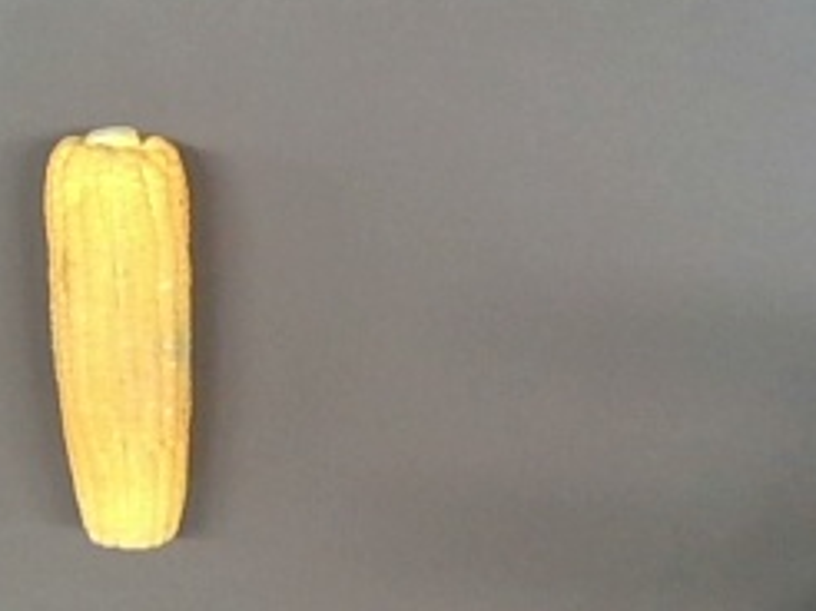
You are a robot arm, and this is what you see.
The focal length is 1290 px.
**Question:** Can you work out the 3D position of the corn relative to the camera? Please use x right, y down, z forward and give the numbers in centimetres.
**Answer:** (-8.0, -4.1, 44.2)

